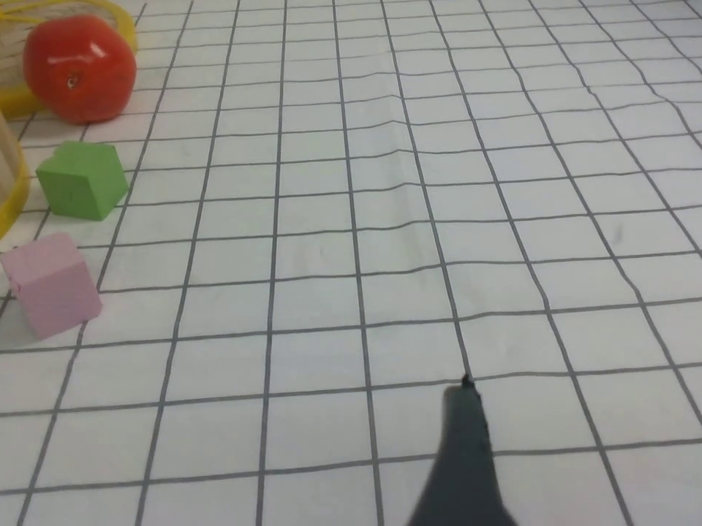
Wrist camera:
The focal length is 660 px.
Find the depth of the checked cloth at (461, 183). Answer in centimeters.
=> It's about 44.0 cm away.
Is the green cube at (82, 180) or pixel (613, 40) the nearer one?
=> The green cube at (82, 180).
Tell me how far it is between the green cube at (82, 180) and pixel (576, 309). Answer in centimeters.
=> That's roughly 29.6 cm.
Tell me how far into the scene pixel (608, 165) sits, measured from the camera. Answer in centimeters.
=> Around 44.9 cm.
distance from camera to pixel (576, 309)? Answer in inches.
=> I'd say 13.8 in.
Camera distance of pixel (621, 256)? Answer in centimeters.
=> Its depth is about 38.1 cm.
